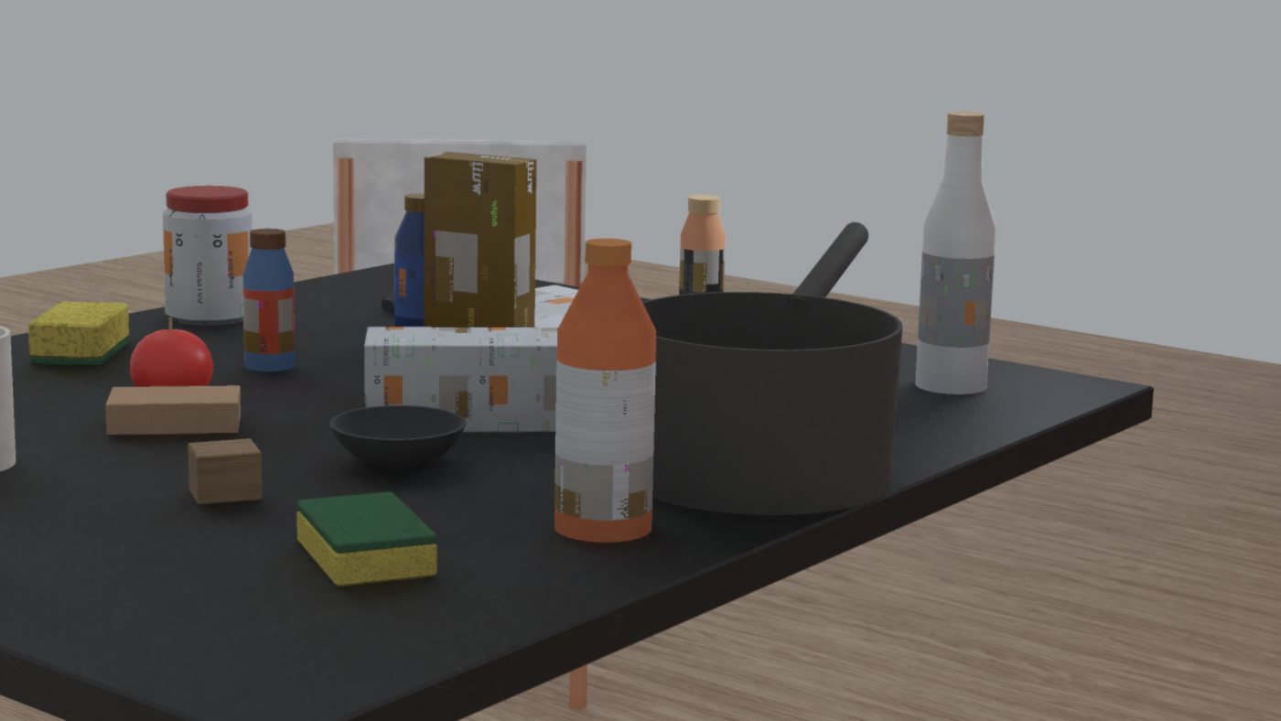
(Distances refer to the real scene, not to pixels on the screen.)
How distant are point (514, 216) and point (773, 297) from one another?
316 millimetres

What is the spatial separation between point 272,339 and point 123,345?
0.166m

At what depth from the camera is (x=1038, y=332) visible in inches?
249.92

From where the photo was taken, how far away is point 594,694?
356.2 cm

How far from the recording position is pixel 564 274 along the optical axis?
3.735m

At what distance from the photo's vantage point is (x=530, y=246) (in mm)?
1917

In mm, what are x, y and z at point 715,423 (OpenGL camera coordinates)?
(50, -42, -1486)

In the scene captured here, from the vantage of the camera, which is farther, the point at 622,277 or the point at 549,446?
the point at 549,446

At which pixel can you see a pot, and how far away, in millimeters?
(775,400), 1476 millimeters

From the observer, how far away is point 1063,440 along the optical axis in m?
1.763

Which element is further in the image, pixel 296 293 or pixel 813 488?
pixel 296 293

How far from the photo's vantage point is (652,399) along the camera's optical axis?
56.36 inches

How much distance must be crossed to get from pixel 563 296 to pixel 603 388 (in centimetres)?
74.9

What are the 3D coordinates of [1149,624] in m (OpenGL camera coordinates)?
(0.910, -0.472, -3.944)

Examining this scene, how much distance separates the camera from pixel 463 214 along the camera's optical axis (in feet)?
6.250

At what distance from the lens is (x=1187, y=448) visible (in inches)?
201.92

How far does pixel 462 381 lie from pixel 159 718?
0.573 m

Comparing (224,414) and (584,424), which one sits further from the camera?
(224,414)

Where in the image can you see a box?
(479,241)
